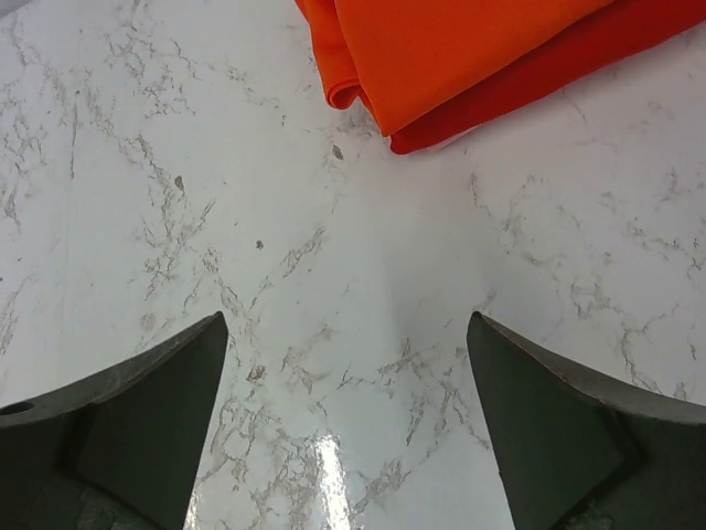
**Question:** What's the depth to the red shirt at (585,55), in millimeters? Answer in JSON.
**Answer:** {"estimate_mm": 208}

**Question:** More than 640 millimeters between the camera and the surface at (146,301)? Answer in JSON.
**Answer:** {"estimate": false}

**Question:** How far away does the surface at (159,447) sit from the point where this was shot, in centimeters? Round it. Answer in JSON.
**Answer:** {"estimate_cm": 10}

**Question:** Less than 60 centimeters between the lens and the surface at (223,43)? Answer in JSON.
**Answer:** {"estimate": true}

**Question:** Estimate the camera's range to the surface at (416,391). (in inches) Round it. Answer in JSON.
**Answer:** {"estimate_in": 9}

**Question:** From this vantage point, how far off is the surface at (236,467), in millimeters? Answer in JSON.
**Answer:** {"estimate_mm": 246}

